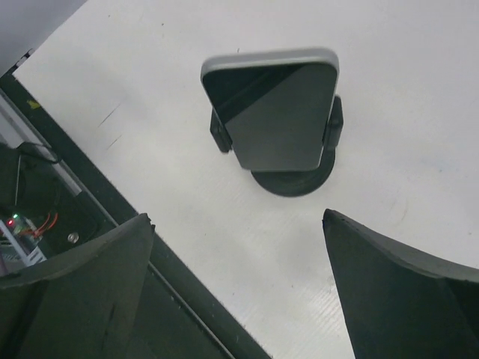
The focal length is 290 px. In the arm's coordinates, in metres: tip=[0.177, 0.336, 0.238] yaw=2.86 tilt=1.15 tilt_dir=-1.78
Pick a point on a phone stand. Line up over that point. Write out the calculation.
Phone stand: pixel (287, 183)
Where the gripper would land: (269, 243)
Gap right in the image ≈ 0.024 m
Gap up in the image ≈ 0.074 m
Image right, in the arm's axes = (cos(yaw), sin(yaw)) = (cos(2.86), sin(2.86)) = (-0.961, 0.278)
Image up, in the arm's axes = (-sin(yaw), cos(yaw)) = (-0.278, -0.961)
Move = gap right * image right + gap up * image up = 0.024 * (-0.961, 0.278) + 0.074 * (-0.278, -0.961) = (-0.044, -0.064) m
Goal = tip + move = (0.177, 0.336) + (-0.044, -0.064) = (0.133, 0.272) m
Distance to move = sqrt((-0.044)^2 + (-0.064)^2) = 0.078 m
Already lined up (within 0.02 m)? 0.078 >= 0.02, so no
